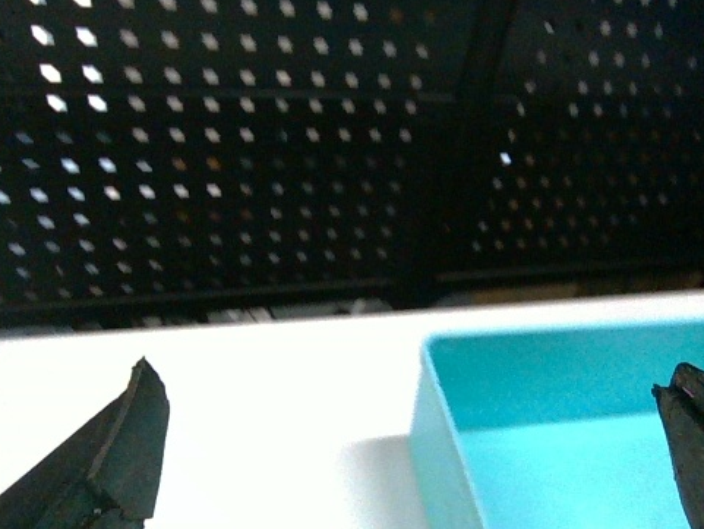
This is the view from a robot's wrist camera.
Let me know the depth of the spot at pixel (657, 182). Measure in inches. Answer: 34.1 in
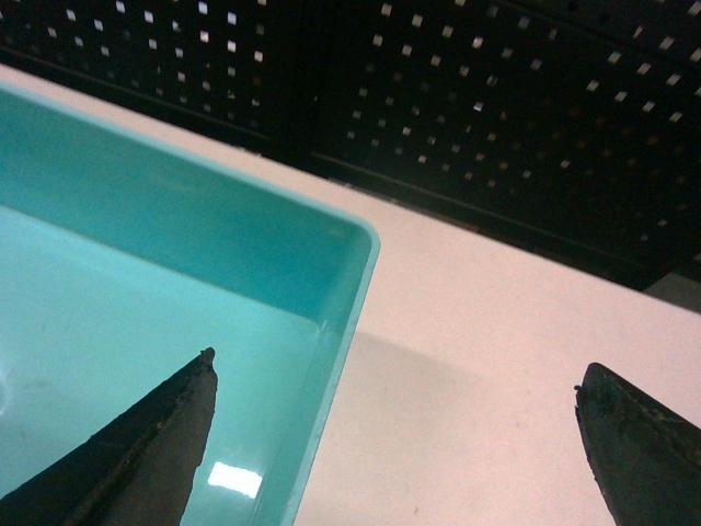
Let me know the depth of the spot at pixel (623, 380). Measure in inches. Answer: 3.6 in
